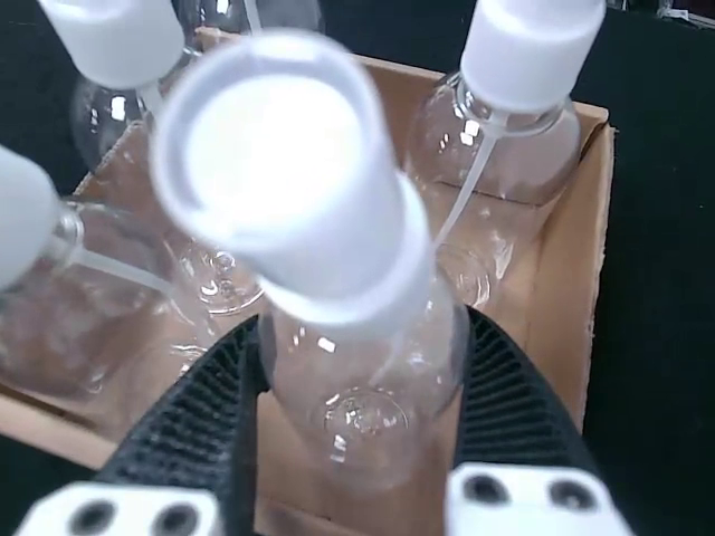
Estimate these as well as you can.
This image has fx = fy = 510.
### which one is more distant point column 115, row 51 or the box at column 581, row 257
the box at column 581, row 257

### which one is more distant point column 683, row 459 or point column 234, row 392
point column 683, row 459

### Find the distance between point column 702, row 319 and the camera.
~18.8cm

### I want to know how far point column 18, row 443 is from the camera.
~17.1cm

